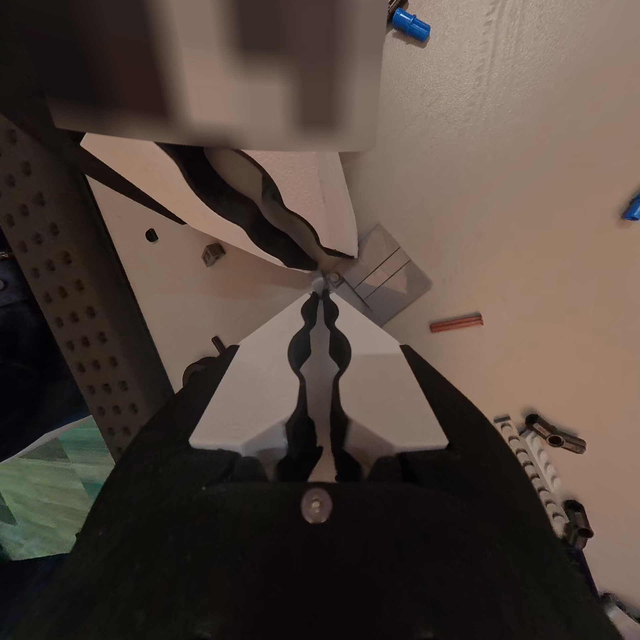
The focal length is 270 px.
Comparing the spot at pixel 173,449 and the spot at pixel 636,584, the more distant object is the spot at pixel 636,584.
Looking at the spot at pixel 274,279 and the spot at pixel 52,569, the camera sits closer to the spot at pixel 274,279.
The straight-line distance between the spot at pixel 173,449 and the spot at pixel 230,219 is 8.6 centimetres.
